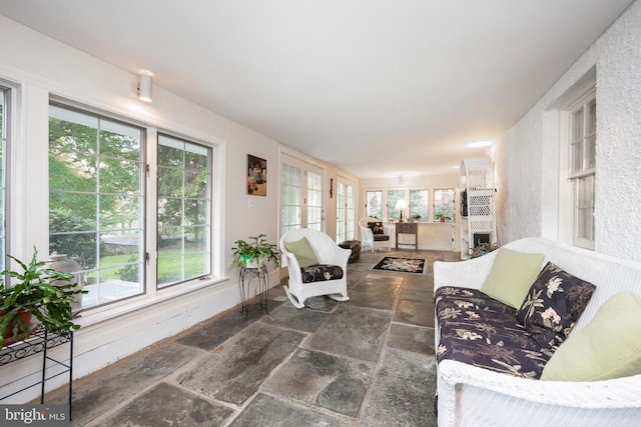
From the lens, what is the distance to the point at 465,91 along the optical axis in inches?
90.7

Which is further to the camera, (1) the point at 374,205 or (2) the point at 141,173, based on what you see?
(1) the point at 374,205

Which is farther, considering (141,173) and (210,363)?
(141,173)

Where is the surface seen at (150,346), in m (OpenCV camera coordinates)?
(-1.42, 1.11, 2.14)

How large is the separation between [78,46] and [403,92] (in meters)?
2.44

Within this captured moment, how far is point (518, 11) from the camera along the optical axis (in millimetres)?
1373

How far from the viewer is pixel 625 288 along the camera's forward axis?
3.75 feet

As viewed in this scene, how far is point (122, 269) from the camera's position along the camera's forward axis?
2.13 metres

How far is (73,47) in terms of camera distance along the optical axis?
5.64 ft

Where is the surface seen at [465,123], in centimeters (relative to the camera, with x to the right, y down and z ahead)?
(178, -111, 314)

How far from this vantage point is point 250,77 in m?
2.08

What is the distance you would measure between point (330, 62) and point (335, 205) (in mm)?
4353

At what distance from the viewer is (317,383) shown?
1.66 metres

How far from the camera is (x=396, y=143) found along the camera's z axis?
4.04 m

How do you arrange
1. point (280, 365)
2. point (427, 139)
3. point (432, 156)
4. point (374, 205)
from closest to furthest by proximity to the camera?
point (280, 365)
point (427, 139)
point (432, 156)
point (374, 205)

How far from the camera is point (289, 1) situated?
1308 millimetres

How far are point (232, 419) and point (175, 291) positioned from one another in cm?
144

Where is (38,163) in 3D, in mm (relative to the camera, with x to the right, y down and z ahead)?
(-1736, -308, 1577)

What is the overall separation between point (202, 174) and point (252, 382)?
83.2 inches

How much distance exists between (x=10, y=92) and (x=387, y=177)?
7.44m

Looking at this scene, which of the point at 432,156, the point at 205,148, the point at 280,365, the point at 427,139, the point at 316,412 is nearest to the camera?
the point at 316,412

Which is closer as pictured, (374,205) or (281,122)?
(281,122)

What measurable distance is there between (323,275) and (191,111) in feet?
7.36
